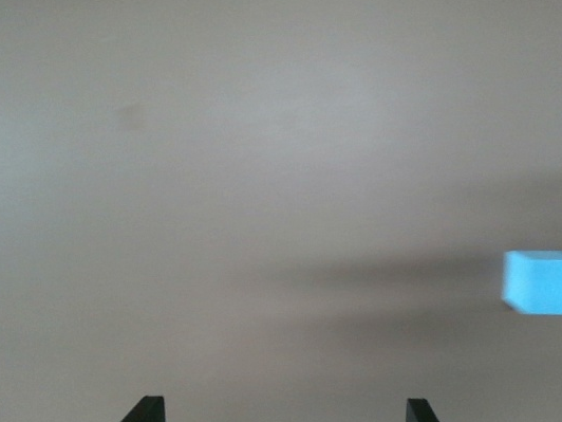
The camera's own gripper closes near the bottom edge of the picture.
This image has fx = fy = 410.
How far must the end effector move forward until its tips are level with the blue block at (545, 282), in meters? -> around 0.271 meters
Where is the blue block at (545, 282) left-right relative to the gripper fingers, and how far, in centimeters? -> right: 25.8 centimeters
